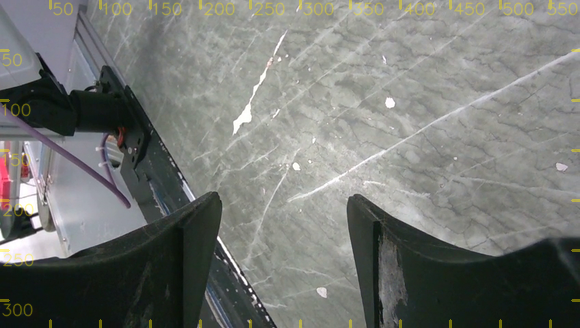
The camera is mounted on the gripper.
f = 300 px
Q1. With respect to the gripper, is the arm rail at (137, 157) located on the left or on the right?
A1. Left

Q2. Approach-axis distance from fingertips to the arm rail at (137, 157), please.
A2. 8.0 inches

